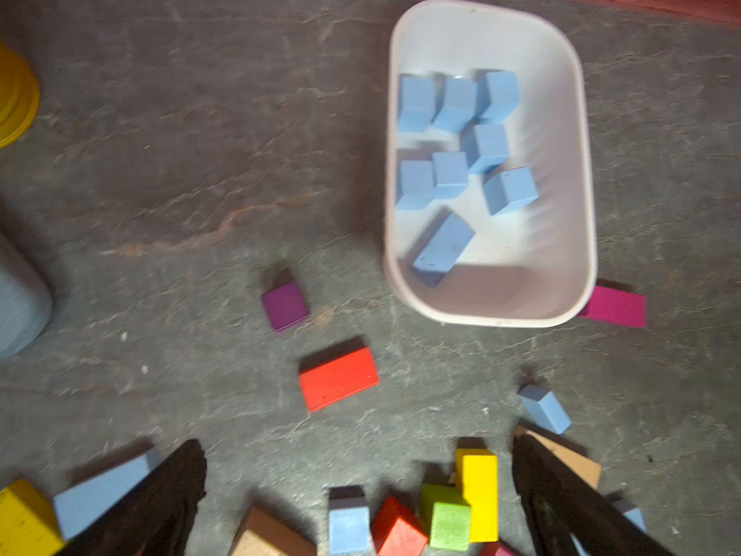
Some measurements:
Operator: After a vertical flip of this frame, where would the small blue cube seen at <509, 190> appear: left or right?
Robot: Right.
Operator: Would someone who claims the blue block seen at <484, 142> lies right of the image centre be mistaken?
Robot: No.
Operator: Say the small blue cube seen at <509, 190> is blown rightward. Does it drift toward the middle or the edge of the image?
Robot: The edge.
